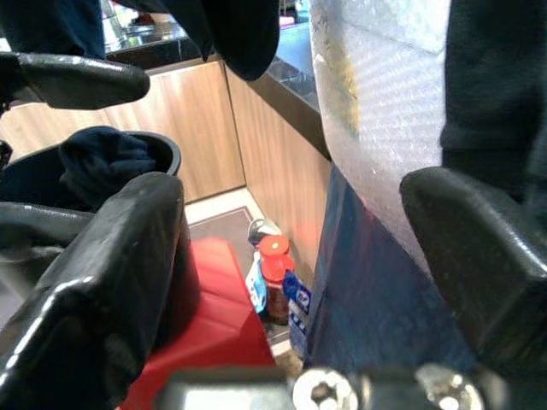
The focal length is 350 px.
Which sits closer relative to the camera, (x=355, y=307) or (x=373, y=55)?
(x=373, y=55)

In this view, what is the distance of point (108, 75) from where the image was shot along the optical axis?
185 millimetres

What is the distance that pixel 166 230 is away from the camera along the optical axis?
7.6 cm

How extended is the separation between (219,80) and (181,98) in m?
0.141

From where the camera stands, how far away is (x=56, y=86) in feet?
0.625

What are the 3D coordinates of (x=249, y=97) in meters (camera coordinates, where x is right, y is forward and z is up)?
(-0.064, 0.955, 0.288)

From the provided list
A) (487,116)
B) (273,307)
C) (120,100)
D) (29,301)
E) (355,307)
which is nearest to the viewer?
(29,301)

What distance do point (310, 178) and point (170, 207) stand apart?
652 millimetres

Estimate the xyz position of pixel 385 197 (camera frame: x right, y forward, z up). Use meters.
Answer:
(0.093, 0.285, 0.003)

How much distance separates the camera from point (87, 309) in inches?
2.16

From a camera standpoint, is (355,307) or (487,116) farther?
(355,307)

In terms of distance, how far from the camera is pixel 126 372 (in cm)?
6.4

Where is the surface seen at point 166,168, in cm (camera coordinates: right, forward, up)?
(-15.3, 49.3, 4.7)

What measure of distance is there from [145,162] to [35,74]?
0.999 feet

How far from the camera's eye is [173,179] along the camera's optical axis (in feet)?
0.299

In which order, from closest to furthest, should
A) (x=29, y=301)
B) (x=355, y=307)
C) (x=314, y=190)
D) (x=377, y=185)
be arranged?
(x=29, y=301) → (x=377, y=185) → (x=355, y=307) → (x=314, y=190)

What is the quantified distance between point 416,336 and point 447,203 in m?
0.299

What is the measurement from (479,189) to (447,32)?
0.109m

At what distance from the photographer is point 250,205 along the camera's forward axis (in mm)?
1373

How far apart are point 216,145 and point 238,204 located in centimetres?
26.1

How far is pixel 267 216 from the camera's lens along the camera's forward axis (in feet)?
3.780

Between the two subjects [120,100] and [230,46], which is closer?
[120,100]

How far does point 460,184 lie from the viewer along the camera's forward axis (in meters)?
0.079
